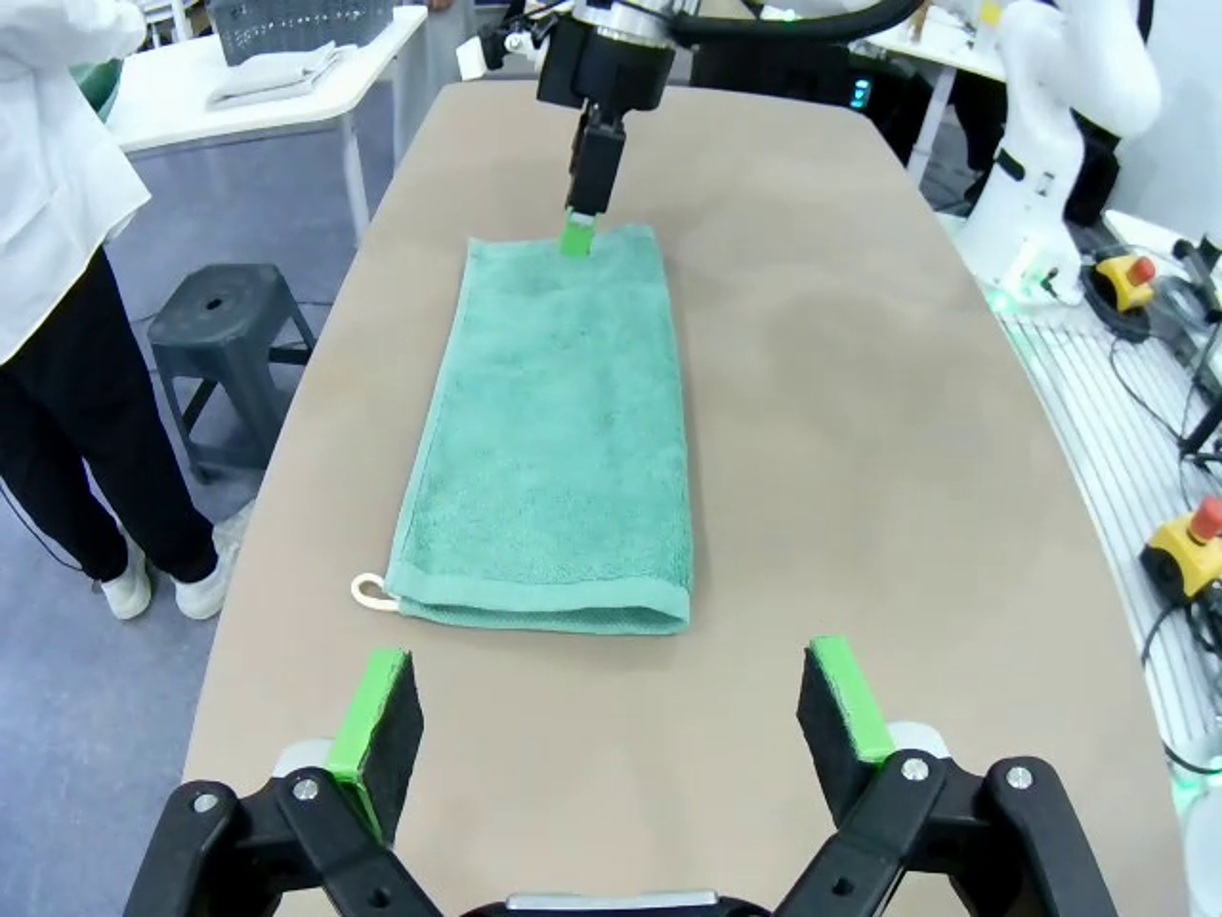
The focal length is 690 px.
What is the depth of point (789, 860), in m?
0.30
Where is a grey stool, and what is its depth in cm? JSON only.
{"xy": [214, 333], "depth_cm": 118.9}
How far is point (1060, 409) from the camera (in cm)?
71.6
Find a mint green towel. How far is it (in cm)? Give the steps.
Location: (545, 520)
Endpoints: (424, 429), (682, 429)
Size in pixels = 682 - 424 = 258 px
True size ≈ 16.9 cm
Depth = focal length * true size / size in pixels = 690 * 16.9 / 258 = 45.2 cm
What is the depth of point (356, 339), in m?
0.51
